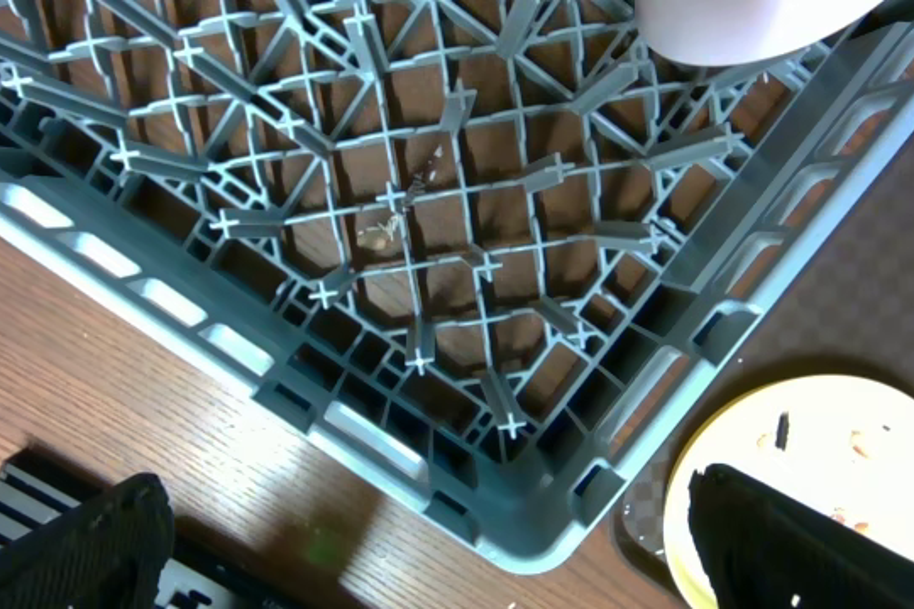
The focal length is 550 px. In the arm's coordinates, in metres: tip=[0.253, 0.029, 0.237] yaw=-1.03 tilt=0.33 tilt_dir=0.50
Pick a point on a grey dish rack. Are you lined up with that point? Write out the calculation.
Grey dish rack: at (21, 144)
Going straight down, the gripper lands at: (415, 310)
Gap right in the image ≈ -0.225 m
Gap up in the image ≈ 0.095 m
Image right, in the arm's axes = (cos(yaw), sin(yaw)) = (cos(-1.03), sin(-1.03)) = (0.515, -0.857)
Image up, in the arm's axes = (-sin(yaw), cos(yaw)) = (0.857, 0.515)
Move = gap right × image right + gap up × image up = -0.225 × (0.515, -0.857) + 0.095 × (0.857, 0.515) = (-0.034, 0.242) m
Goal = tip + move = (0.253, 0.029) + (-0.034, 0.242) = (0.219, 0.271) m
Distance to move = √((-0.034)² + 0.242²) = 0.244 m
Lined up (within 0.02 m)? 0.244 ≥ 0.02, so no
